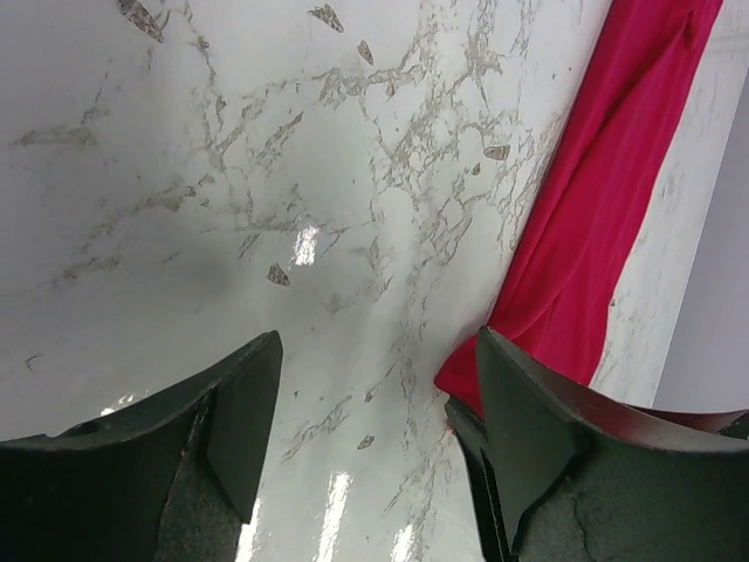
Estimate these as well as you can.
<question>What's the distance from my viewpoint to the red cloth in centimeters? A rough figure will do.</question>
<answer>Roughly 31 centimeters from the viewpoint.</answer>
